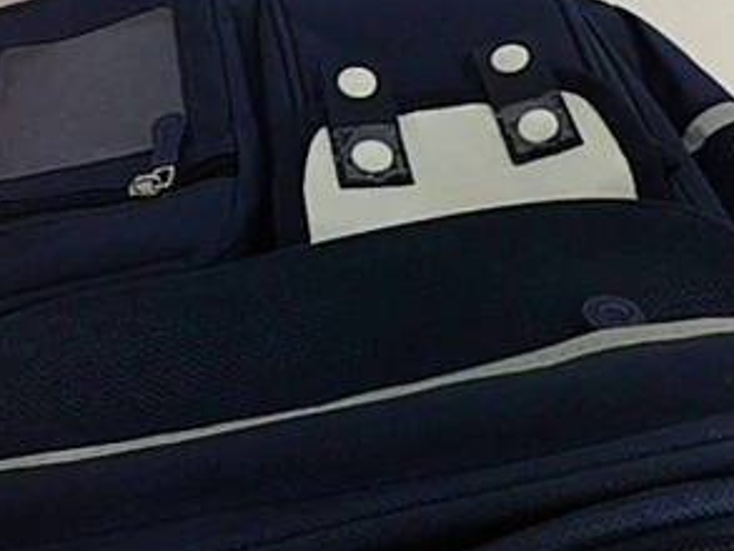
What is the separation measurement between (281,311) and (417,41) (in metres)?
0.171

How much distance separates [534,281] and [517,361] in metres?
0.034

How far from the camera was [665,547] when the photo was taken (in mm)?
121

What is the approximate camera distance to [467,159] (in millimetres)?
297

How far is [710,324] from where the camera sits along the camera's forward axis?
0.168 meters

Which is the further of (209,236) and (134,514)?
(209,236)

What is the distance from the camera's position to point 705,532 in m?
0.124

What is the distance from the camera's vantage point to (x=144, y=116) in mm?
312

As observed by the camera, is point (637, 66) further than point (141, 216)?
Yes

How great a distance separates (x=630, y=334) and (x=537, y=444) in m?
0.037

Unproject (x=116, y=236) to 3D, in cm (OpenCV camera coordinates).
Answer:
(-8.3, -1.3, 27.3)

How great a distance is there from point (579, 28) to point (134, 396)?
24.1cm

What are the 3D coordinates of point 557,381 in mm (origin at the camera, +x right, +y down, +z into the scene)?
(36, 20, 157)

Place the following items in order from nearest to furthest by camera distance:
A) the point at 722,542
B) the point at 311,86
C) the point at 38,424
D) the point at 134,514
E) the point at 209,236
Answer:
the point at 722,542 → the point at 134,514 → the point at 38,424 → the point at 209,236 → the point at 311,86

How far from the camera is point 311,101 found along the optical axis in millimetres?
310

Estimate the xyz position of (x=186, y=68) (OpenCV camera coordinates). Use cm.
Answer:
(-7.2, -8.1, 32.6)

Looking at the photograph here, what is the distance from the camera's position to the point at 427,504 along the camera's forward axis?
14.1 centimetres

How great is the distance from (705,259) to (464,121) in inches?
5.31

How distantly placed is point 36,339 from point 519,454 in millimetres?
128

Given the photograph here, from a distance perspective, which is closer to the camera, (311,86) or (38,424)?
(38,424)

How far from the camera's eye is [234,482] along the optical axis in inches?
5.95

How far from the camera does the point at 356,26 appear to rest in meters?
0.337

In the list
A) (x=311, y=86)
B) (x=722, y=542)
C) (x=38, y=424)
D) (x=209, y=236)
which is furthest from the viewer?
(x=311, y=86)
